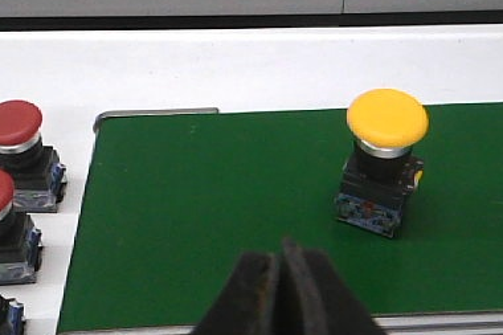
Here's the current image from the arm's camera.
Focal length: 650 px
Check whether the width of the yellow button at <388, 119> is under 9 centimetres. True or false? true
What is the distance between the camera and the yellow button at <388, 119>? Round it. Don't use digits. thirty centimetres
